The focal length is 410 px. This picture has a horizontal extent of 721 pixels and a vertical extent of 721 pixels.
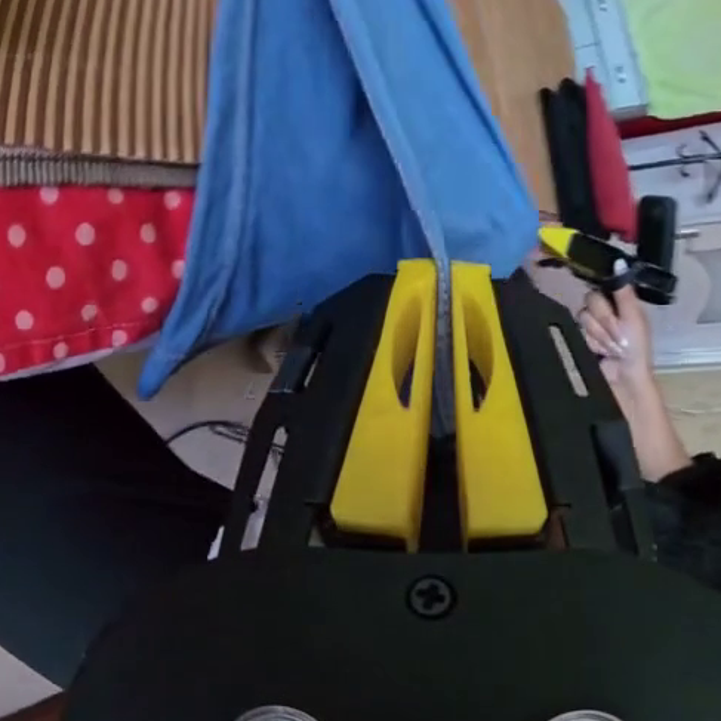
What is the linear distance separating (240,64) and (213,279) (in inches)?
5.21

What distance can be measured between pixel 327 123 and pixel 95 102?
160 mm

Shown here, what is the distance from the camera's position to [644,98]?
5.608 feet

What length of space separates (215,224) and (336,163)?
10.5 centimetres

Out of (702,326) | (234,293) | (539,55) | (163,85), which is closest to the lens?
(163,85)

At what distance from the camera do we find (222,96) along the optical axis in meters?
0.208

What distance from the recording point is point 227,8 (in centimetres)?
19.6

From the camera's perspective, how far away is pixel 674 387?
5.193ft

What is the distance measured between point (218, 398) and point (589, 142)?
3.574 ft

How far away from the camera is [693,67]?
1.523 m

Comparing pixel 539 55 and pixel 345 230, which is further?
pixel 539 55

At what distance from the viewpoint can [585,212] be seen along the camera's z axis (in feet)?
2.725

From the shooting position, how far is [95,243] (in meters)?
0.177

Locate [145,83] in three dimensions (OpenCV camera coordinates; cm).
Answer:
(-12.2, -13.5, 17.5)

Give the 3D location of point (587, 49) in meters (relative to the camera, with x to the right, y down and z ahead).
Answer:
(1.342, -1.899, 1.800)

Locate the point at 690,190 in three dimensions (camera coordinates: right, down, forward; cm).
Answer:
(216.6, -105.9, 198.7)

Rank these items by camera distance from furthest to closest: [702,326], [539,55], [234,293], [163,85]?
[702,326]
[539,55]
[234,293]
[163,85]

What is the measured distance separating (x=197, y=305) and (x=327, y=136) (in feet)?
0.477

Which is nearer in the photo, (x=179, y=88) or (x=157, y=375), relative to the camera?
(x=179, y=88)

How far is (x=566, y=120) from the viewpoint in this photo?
768mm

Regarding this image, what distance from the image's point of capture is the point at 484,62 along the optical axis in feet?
1.683

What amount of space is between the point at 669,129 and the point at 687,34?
680 mm

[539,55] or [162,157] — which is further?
[539,55]
